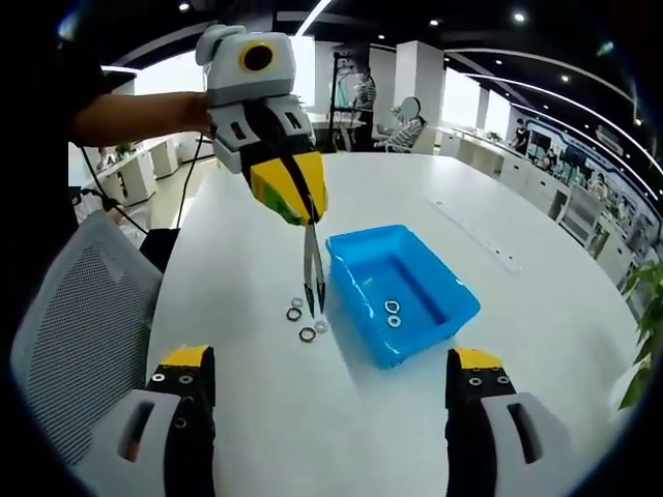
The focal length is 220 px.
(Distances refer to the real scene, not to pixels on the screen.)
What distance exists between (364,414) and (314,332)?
0.341ft

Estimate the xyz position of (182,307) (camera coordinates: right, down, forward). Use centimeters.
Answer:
(-20.0, 7.2, 23.7)

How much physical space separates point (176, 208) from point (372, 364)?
263.9 cm

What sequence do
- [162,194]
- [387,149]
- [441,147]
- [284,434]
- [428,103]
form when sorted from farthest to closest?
[428,103] > [441,147] > [162,194] > [387,149] > [284,434]

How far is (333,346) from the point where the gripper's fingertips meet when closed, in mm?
97

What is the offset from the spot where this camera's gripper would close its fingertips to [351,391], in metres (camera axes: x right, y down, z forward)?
(0.014, 0.069, 0.051)

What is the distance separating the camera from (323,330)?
23.1 cm

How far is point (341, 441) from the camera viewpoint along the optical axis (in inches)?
5.39

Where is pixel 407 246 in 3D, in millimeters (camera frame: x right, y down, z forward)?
(107, -9, 300)

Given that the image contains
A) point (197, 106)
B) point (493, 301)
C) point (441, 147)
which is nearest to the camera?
point (197, 106)

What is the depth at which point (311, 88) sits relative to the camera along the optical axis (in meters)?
3.22

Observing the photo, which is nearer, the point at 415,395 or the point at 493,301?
the point at 415,395

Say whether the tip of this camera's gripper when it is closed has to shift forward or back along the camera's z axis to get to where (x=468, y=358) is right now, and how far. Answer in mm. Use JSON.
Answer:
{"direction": "back", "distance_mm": 40}

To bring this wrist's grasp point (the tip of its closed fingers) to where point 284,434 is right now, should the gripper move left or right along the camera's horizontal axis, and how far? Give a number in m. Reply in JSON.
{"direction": "left", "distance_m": 0.046}

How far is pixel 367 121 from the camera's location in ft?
6.87

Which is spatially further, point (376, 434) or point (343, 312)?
point (343, 312)

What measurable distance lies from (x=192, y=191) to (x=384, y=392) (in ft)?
10.02

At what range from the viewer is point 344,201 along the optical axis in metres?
0.47

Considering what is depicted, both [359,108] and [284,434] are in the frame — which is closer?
[284,434]

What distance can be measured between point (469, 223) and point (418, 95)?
13.482ft

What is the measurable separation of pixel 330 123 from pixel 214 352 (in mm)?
2039

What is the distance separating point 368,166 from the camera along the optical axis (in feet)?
2.28

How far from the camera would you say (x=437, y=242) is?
0.37 meters

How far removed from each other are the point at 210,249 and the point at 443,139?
3425mm

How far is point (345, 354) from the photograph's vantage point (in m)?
0.21

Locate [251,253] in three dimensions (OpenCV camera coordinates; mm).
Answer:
(-128, 0, 329)

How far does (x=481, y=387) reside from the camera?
6.1 centimetres
